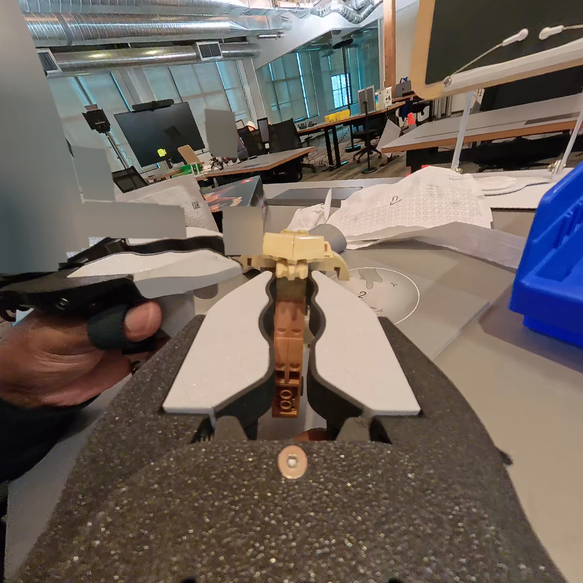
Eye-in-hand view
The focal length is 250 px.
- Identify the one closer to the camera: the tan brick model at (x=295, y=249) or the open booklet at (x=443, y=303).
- the tan brick model
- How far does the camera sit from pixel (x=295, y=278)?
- 12.7 cm
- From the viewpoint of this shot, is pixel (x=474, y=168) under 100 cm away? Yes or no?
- no
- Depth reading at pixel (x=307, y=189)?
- 71.3 cm
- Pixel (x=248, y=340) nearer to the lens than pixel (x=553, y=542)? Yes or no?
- yes
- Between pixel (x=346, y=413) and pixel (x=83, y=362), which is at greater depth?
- pixel (x=83, y=362)
